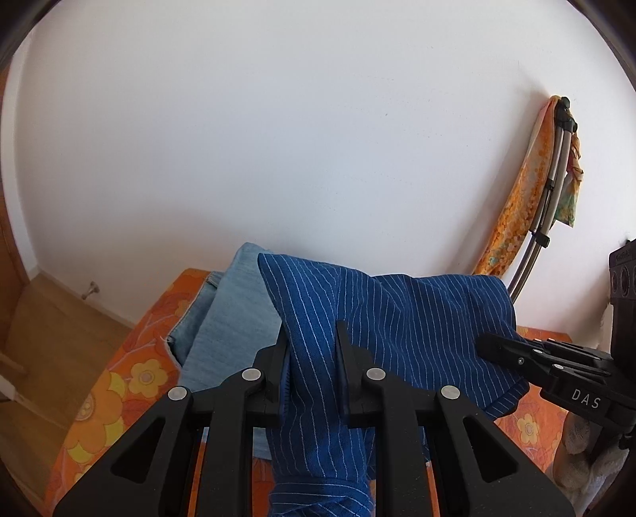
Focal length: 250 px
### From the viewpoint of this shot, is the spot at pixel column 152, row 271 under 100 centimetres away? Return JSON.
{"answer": true}

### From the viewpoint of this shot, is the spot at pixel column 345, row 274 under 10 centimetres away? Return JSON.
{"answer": false}

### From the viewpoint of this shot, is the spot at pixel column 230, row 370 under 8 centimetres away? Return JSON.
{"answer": false}

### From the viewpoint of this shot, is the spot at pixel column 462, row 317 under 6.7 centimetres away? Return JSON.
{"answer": false}

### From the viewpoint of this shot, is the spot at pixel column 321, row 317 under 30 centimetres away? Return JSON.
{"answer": true}

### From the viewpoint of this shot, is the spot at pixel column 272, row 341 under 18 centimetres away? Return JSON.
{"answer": false}

